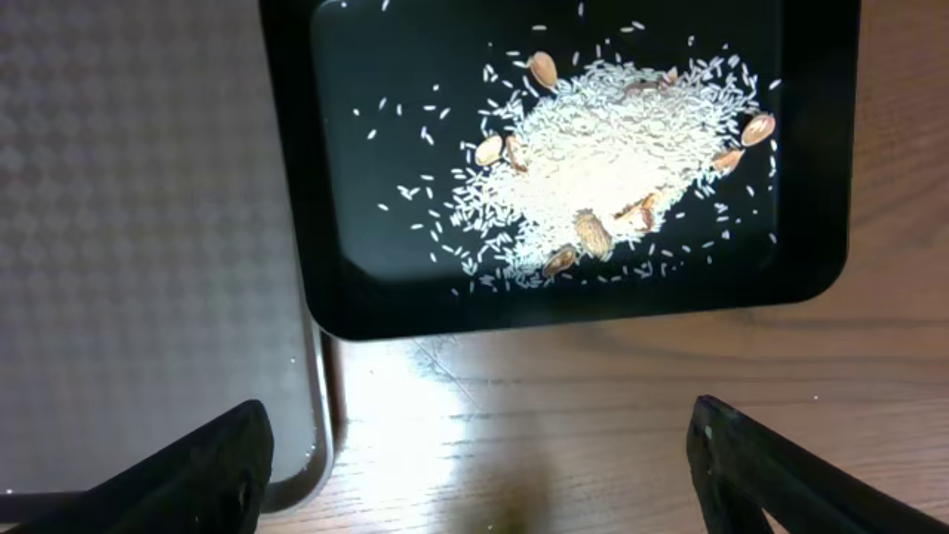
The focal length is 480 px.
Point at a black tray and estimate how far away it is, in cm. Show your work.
Position in the image: (353, 54)
Edges: (288, 169), (850, 169)
Size in the image = 850 - 288 = 562 px
True size ≈ 27.4 cm
Depth = focal length * true size / size in the image = 480 * 27.4 / 562 = 23.4 cm
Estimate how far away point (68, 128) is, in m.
0.264
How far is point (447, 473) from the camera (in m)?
0.307
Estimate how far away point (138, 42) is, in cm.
25.5
